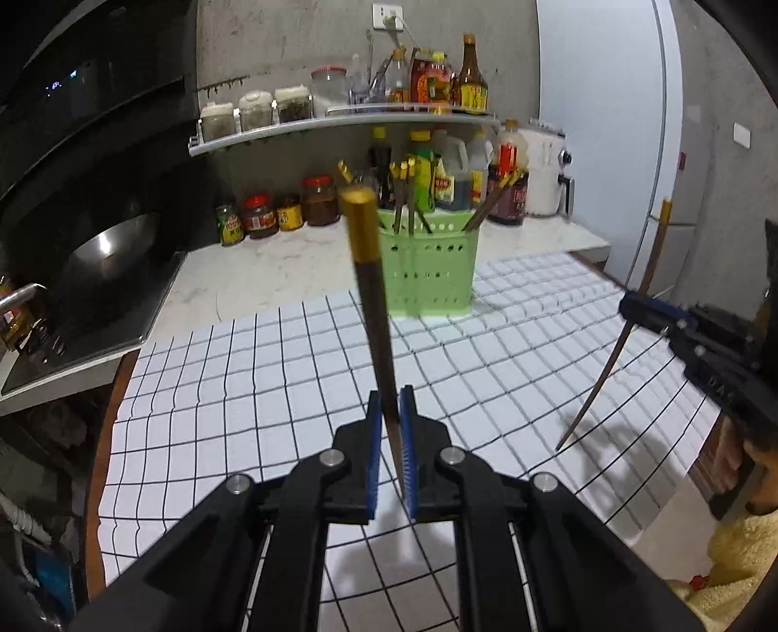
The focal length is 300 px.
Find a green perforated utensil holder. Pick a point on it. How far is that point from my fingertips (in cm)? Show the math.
Where the fingertips would meet: at (387, 406), depth ≈ 13.1 cm
Green perforated utensil holder: at (428, 271), depth ≈ 39.2 cm
Forward = object depth - fingertip depth = 39.2 - 13.1 = 26.1 cm
Right of the fingertips ≈ 5.3 cm
Down from the fingertips ≈ -11.1 cm
Distance = √(forward² + right² + down²) = √(26.1² + 5.3² + (-11.1)²) = 28.9 cm
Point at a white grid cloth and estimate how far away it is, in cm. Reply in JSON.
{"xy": [255, 394], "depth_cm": 32.3}
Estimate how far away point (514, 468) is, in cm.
24.6
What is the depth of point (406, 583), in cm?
17.1
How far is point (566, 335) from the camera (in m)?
0.390
